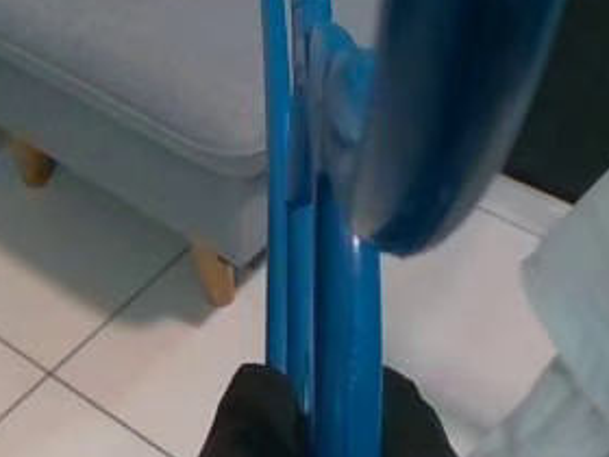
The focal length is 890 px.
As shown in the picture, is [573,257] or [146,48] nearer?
[573,257]

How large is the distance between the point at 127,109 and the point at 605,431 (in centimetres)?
50.4

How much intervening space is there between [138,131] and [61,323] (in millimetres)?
310

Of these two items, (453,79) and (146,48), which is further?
(146,48)

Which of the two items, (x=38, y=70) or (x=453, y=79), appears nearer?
(x=453, y=79)

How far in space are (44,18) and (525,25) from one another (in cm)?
81.1

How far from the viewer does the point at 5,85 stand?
915mm

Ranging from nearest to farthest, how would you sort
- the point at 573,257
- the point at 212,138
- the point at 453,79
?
the point at 453,79
the point at 573,257
the point at 212,138

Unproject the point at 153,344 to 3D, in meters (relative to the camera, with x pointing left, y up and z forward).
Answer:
(0.176, -0.135, 0.997)

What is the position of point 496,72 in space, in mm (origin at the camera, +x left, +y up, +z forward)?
(-19, 15, 88)

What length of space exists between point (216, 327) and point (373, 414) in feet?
3.166

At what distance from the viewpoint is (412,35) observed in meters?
0.088

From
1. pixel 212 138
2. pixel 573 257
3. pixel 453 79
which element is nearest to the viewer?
pixel 453 79

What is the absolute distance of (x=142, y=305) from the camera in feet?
3.406

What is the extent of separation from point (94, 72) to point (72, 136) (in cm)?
11.7

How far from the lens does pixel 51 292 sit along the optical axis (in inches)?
41.02

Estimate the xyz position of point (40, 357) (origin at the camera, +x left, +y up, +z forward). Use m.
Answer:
(0.302, -0.148, 0.972)

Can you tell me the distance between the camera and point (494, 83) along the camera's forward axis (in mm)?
88

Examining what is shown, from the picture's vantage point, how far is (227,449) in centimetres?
7.3

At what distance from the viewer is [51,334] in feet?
3.268

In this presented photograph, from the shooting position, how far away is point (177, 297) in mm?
1050

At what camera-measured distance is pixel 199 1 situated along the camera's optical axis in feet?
2.817

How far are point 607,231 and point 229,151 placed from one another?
0.400m
